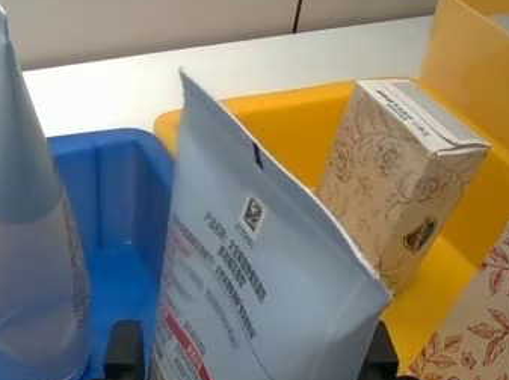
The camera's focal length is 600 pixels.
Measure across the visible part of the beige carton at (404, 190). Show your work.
Actual size ≈ 6.8 cm
Edge pixels: (331, 146), (447, 217)
Apparent size = √((447 - 331)² + (217 - 146)²) = 136 px
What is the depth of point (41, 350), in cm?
22.5
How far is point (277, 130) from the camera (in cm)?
33.4
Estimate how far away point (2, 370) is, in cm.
23.2
